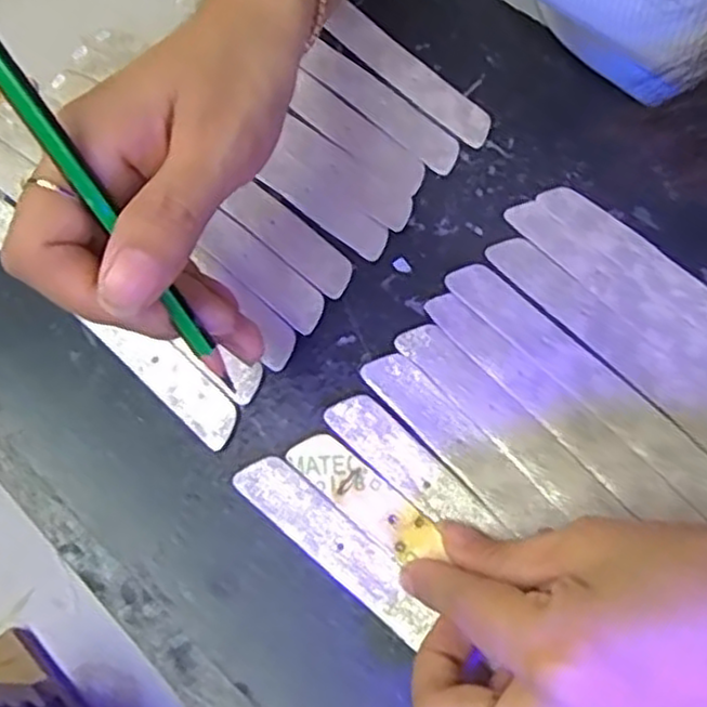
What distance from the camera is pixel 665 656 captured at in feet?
0.656

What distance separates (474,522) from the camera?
288 millimetres

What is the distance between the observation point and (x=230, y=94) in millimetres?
219

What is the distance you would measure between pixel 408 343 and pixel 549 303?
0.061 meters

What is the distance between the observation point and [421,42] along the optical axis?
360 mm

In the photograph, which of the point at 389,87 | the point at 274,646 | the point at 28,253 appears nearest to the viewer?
the point at 28,253

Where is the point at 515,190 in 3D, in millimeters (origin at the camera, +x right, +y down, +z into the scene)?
(73, -73, 333)

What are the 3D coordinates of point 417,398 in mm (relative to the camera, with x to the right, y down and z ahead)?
(26, 17, 303)

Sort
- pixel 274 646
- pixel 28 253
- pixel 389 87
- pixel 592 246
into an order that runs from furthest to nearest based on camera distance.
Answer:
pixel 389 87, pixel 592 246, pixel 274 646, pixel 28 253

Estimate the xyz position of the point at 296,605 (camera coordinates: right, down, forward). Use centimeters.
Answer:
(-2.0, 8.8, 28.5)

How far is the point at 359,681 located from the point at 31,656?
0.135m

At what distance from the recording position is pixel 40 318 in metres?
0.329

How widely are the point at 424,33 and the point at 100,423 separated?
235mm

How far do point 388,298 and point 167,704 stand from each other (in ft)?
0.591

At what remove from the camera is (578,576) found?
225 millimetres

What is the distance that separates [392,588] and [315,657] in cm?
3.5

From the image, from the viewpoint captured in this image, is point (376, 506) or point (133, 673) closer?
point (376, 506)

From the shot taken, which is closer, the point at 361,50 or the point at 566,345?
the point at 566,345

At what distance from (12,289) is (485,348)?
202 millimetres

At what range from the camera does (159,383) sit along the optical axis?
315mm

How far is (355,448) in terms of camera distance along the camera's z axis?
298 millimetres

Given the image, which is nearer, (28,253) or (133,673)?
(28,253)

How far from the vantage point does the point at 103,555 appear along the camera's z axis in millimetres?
319
